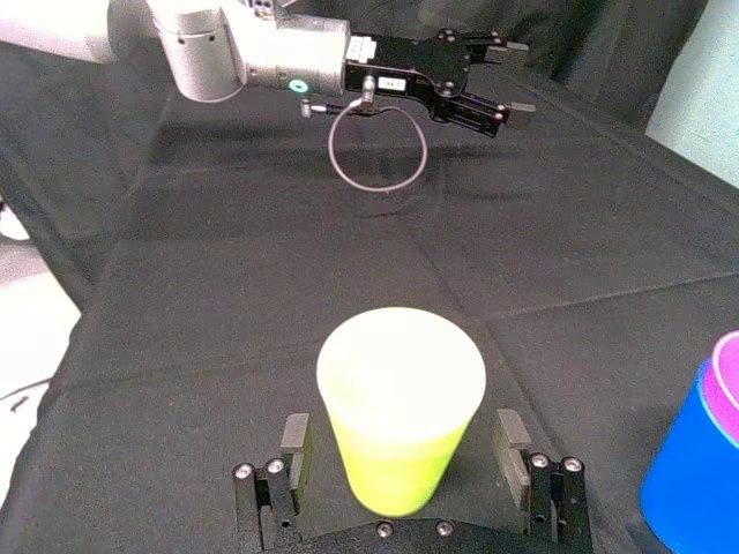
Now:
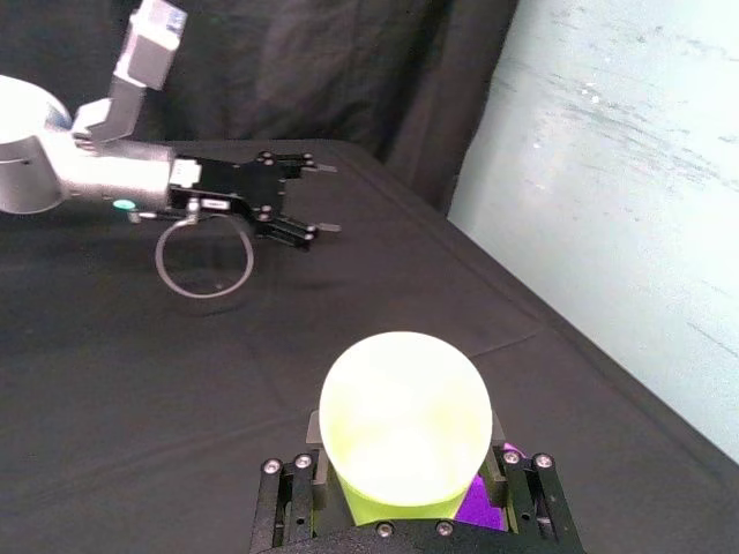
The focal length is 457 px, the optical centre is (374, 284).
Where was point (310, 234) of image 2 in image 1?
[499, 114]
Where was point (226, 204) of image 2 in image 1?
[404, 84]
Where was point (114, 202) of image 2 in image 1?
[290, 83]
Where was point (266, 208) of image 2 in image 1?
[449, 84]
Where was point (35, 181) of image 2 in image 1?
[217, 62]
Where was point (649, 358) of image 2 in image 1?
out of view
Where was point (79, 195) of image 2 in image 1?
[256, 75]
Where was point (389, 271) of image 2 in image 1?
[579, 185]
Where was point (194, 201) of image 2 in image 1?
[370, 79]
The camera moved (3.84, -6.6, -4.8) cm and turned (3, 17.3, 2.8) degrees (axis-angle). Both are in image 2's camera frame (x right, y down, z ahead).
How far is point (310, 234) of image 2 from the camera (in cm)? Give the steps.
Match in image 1: (499, 114)
Lens distortion: small
With the camera's turn undone = (499, 114) rotated by (-3, -17.3, -2.8) degrees = (350, 144)
Disparity in y = 144 - 234 = -90 px
Pixels from centre = 144 - 284 = -140 px
Depth = (focal length × move down - pixels from centre × move ahead) / disparity = (457 × (-6.6) - (-140) × (-4.8)) / (-90) = (-3016.2 - 672) / (-90) = -3688.2 / (-90) = 41.0 cm
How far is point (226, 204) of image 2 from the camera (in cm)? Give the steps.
Match in image 1: (404, 84)
Lens distortion: small
With the camera's turn undone = (404, 84) rotated by (-3, -17.3, -2.8) degrees = (255, 109)
Disparity in y = 109 - 204 = -95 px
Pixels from centre = 109 - 284 = -175 px
Depth = (focal length × move down - pixels from centre × move ahead) / disparity = (457 × (-6.6) - (-175) × (-4.8)) / (-95) = (-3016.2 - 840) / (-95) = -3856.2 / (-95) = 40.6 cm
